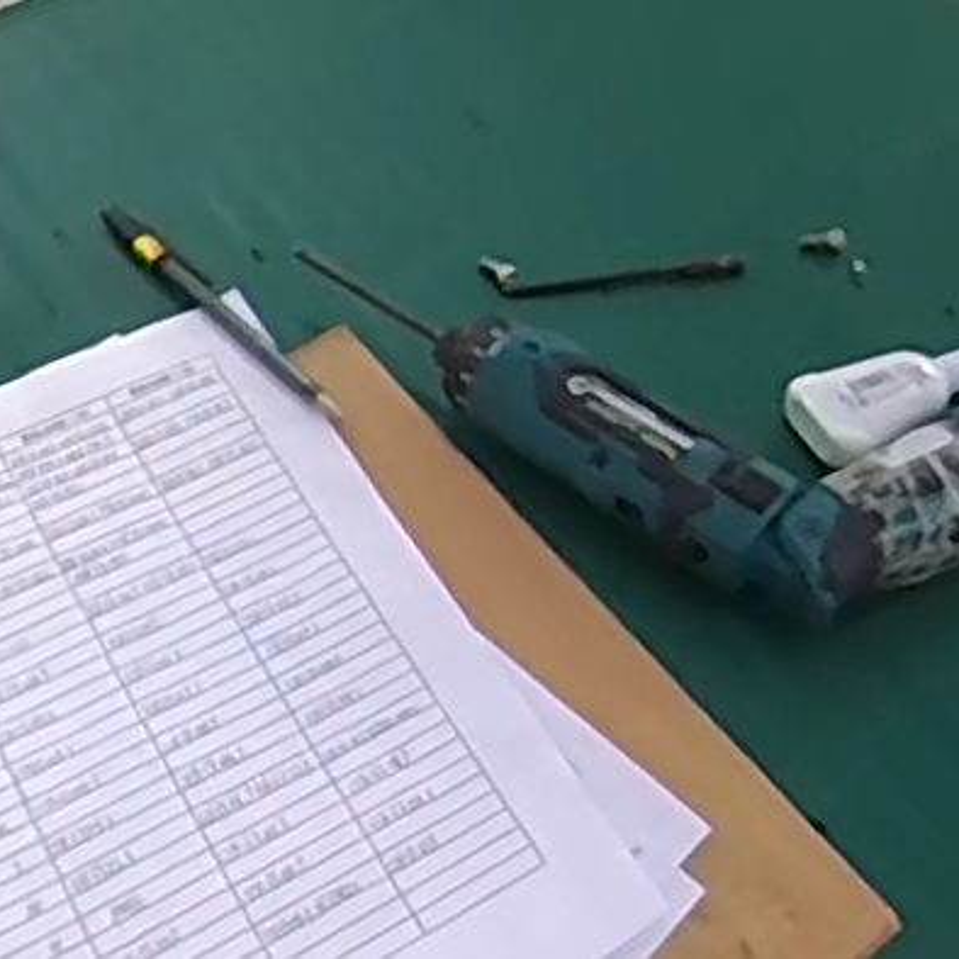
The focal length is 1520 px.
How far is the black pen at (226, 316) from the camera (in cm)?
59.5
